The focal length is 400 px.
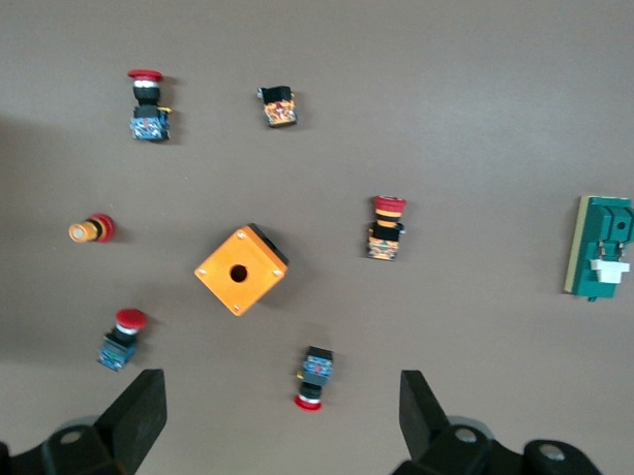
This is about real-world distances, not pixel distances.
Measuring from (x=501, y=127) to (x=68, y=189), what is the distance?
0.544 metres

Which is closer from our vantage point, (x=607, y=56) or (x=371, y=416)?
(x=607, y=56)

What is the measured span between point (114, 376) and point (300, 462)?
292mm

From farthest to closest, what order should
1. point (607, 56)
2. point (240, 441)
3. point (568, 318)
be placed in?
1. point (240, 441)
2. point (568, 318)
3. point (607, 56)

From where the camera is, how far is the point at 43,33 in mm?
483

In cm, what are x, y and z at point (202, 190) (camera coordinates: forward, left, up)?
(50.5, 14.5, 5.9)

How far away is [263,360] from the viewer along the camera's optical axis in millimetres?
541

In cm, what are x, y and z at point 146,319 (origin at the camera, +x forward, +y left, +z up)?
(54.0, 23.2, -11.2)

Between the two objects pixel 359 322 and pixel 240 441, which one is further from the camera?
pixel 240 441

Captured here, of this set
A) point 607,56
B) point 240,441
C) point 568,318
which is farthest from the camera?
point 240,441

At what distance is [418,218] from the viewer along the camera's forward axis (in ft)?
1.629

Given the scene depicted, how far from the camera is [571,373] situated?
519mm

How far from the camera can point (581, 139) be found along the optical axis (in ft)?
1.545

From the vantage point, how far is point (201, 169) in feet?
1.643

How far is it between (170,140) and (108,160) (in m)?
0.086

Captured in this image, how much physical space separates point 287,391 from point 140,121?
0.394m

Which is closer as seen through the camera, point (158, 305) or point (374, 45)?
point (374, 45)

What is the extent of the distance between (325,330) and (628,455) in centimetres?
44.4

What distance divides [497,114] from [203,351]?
0.481 metres

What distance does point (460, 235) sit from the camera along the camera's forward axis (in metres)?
0.497

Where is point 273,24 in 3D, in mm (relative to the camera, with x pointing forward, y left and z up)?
(468, 50, 248)

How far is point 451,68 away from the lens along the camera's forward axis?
0.466m

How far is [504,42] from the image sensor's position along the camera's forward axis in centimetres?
45.8
